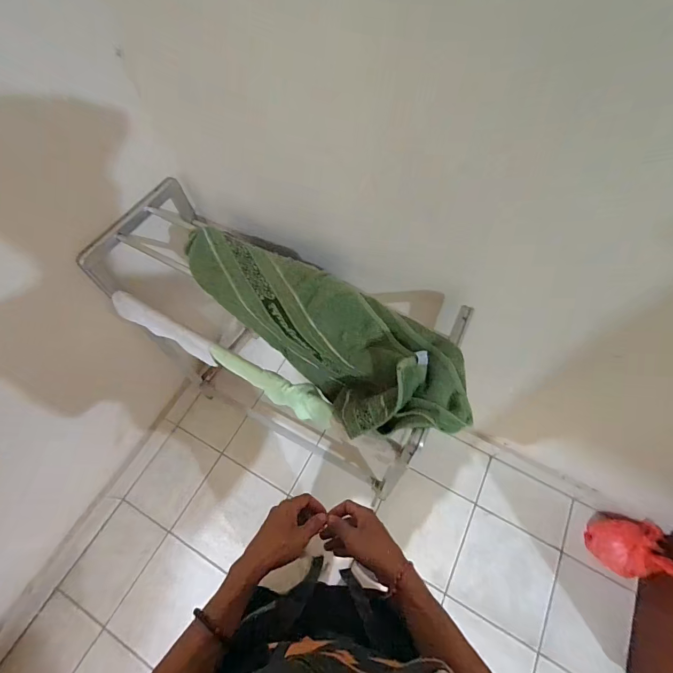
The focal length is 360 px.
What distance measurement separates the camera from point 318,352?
0.709 m

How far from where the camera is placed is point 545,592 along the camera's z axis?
1184 mm

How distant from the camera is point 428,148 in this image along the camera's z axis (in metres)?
0.844

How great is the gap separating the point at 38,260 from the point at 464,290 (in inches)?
39.14

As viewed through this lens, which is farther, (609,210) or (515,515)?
(515,515)

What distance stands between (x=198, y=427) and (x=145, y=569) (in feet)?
1.623

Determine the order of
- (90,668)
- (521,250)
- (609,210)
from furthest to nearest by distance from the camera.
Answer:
(90,668), (521,250), (609,210)

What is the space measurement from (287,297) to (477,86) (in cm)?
60.0

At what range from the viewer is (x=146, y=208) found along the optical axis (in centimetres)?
84.9

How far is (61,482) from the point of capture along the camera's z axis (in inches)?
41.77

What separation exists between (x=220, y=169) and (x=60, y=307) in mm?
522

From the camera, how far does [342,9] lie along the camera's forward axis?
730 millimetres

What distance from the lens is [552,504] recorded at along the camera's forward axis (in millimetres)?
1271

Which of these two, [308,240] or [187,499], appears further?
[187,499]

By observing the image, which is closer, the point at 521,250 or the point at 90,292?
the point at 521,250

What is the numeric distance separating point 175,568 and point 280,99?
4.843ft

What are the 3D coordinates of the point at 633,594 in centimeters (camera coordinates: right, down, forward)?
(93.7, 81.6, 113.1)

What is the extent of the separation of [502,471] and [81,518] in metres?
1.474

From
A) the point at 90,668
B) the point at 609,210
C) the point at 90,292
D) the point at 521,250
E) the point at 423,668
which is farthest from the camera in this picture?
the point at 90,668

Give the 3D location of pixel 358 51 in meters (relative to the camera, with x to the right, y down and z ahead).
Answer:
(0.047, -0.624, 0.784)

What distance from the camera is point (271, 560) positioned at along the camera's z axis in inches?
17.41

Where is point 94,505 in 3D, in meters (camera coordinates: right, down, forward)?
(-0.816, 0.568, 1.206)

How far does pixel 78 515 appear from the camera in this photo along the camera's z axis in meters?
1.167
